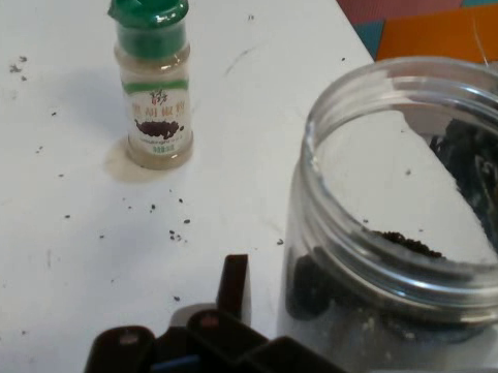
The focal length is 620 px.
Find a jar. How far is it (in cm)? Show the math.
Location: (148, 8)
Edges: (121, 75), (187, 73)
Apparent span = √((187 − 121)² + (75 − 73)²) = 66 px
Physical span ≈ 3.3 cm
Depth = focal length × physical span / apparent span = 620 × 3.3 / 66 = 31.0 cm
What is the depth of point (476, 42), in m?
1.208
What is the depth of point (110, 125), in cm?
38.2
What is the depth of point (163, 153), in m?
0.351
